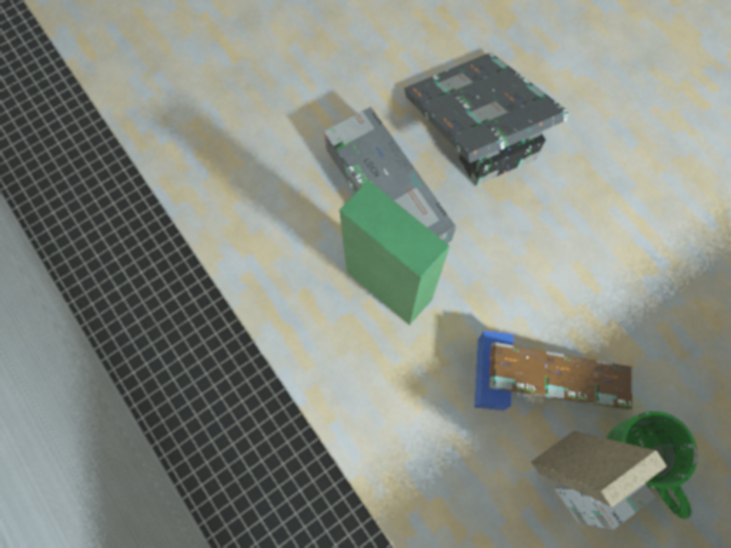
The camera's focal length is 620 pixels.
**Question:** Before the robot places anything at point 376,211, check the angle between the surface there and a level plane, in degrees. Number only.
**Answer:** 0

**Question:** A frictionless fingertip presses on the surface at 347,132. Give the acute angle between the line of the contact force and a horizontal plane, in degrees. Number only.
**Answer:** 90

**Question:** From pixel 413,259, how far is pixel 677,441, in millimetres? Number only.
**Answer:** 373

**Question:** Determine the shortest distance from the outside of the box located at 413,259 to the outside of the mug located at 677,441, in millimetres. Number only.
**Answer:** 253

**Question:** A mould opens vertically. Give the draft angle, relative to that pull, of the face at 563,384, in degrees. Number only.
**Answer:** 73

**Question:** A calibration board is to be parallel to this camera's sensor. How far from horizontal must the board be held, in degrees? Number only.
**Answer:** 18

